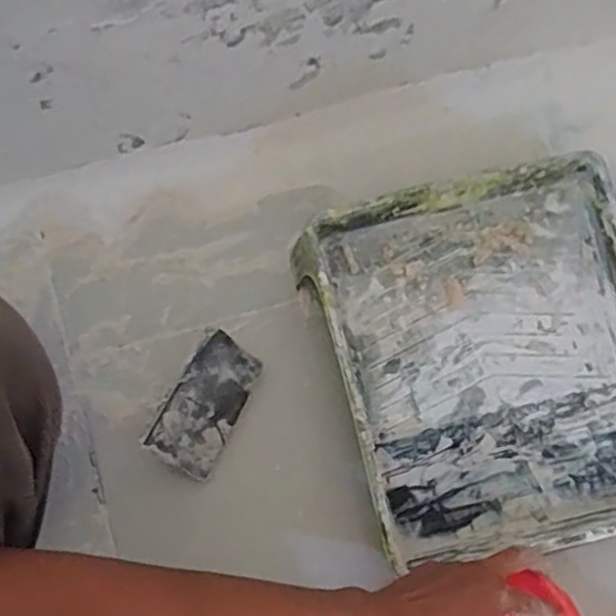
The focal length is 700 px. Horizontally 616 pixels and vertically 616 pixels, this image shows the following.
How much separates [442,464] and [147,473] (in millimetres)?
284

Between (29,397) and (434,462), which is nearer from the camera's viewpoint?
(29,397)

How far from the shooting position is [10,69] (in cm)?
61.3

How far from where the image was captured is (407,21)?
0.708 m

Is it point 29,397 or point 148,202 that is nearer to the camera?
point 29,397

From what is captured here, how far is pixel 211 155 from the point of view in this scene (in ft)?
2.478

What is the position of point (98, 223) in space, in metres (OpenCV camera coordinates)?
(-0.215, -0.077, 0.732)

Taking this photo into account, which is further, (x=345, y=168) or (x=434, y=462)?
(x=345, y=168)

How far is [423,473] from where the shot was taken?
64.6 cm

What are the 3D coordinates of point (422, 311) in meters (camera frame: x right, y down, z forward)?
(0.105, 0.010, 0.674)

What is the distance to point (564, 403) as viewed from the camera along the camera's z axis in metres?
0.662

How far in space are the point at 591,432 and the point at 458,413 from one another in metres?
0.131

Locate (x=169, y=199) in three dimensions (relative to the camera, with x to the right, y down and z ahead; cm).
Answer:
(-14.3, -10.2, 74.6)

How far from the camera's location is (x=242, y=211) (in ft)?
2.453

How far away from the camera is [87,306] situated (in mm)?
712

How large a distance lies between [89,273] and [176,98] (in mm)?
187

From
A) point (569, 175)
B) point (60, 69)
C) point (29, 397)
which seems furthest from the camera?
point (569, 175)

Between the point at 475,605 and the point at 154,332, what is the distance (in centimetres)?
40.2

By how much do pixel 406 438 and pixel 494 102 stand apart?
1.226 ft

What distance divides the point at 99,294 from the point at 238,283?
141 millimetres

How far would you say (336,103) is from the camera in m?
0.758

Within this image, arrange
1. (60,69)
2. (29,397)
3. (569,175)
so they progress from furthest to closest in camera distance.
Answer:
1. (569,175)
2. (60,69)
3. (29,397)

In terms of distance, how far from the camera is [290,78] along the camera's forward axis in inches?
28.36
